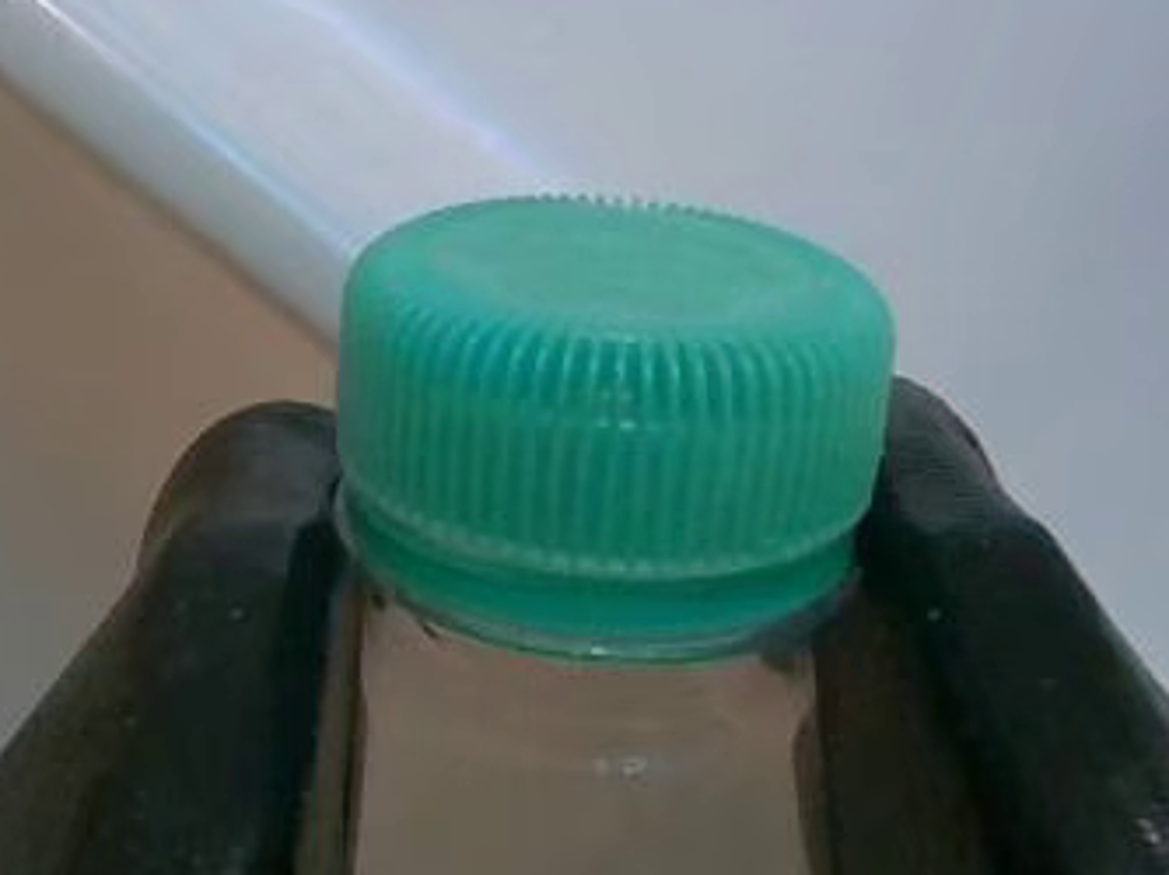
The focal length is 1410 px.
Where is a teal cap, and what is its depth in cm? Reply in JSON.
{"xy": [617, 421], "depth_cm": 6.6}
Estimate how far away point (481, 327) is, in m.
0.07
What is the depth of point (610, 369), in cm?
6.6
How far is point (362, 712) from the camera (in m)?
0.08
